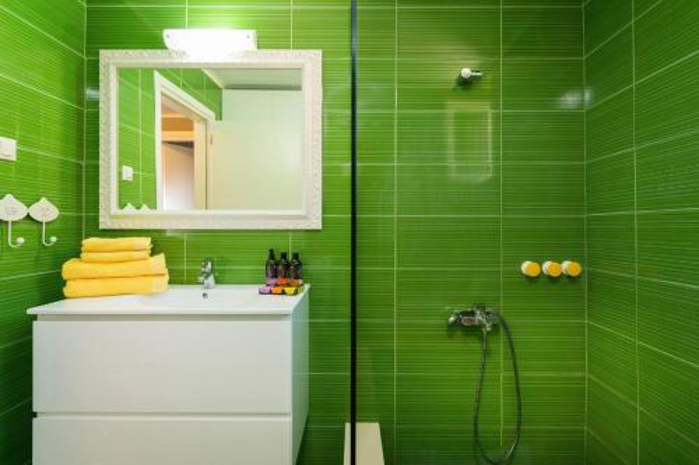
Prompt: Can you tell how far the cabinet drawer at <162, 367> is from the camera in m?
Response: 1.29 meters

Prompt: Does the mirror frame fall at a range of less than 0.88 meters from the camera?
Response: No

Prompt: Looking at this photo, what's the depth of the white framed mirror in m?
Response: 1.62 meters

